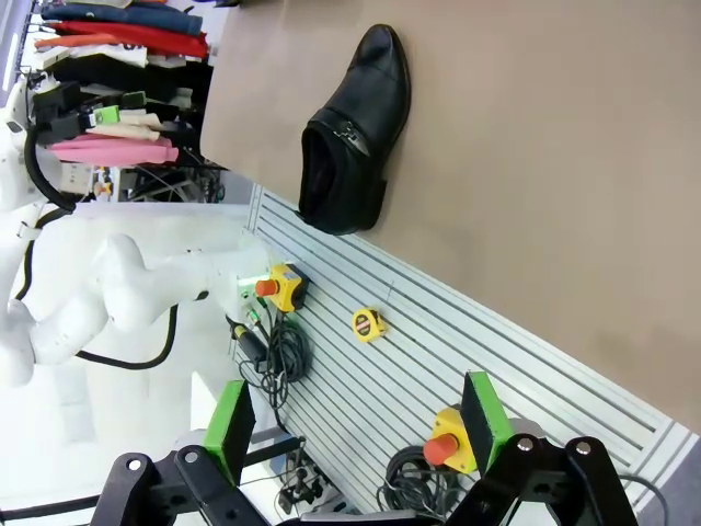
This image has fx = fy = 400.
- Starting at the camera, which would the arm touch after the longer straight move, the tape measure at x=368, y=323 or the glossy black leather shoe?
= the tape measure
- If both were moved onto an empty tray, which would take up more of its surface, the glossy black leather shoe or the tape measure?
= the glossy black leather shoe
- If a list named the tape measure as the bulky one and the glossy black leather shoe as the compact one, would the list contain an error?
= yes
